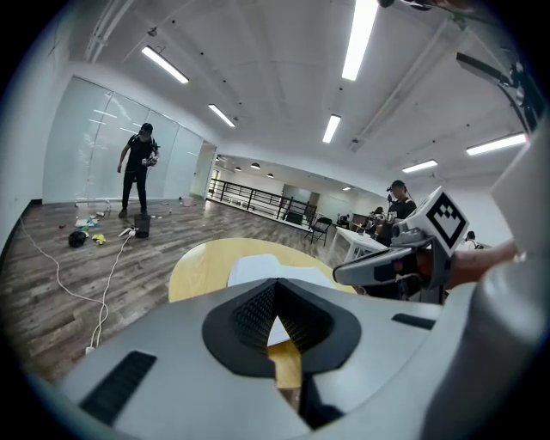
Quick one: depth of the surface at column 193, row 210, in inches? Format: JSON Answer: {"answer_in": 126.1}
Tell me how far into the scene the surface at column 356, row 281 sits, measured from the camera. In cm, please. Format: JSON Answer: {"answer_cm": 14.7}
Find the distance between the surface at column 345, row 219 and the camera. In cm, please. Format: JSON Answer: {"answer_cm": 518.5}
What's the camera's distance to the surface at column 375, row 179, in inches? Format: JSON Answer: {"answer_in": 158.2}
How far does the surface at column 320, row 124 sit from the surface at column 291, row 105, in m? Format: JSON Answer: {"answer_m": 1.055}
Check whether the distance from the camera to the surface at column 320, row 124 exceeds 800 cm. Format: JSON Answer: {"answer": false}
